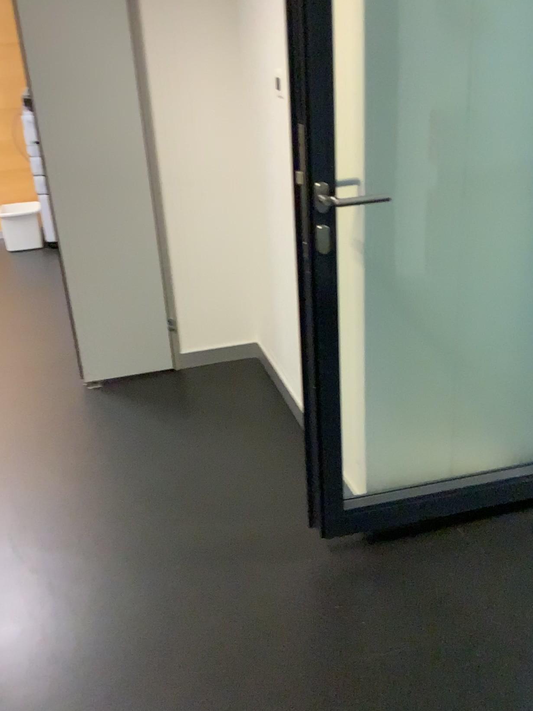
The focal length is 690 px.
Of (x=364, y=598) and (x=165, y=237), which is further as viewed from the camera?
(x=165, y=237)

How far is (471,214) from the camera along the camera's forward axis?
72.6 inches

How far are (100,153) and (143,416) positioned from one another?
1.12 meters

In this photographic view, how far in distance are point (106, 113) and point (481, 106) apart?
166 centimetres

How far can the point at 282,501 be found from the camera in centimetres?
227

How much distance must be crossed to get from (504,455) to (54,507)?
1478 millimetres

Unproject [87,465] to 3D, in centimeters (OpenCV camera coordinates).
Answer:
(-66, 41, 256)

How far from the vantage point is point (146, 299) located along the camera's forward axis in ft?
10.4

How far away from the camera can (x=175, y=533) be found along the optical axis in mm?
2164

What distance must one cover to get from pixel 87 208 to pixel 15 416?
948mm

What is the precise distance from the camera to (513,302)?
1.98 meters

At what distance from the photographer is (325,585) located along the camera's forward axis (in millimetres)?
1900

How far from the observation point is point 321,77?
1.49 metres

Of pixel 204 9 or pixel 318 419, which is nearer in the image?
pixel 318 419

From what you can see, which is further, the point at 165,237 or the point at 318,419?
the point at 165,237

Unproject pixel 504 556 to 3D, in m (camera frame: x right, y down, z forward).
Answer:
(0.66, 0.55, 1.94)

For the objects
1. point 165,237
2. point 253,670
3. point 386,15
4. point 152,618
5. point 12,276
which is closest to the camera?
point 386,15

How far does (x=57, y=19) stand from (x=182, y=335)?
1.46m

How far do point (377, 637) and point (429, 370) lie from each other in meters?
0.73

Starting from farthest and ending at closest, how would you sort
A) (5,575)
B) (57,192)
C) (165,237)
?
(165,237) → (57,192) → (5,575)

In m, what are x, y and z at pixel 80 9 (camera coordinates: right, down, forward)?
(-0.73, -1.35, 2.62)

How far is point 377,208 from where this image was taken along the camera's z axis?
1.76 metres

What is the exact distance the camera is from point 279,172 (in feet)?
8.18
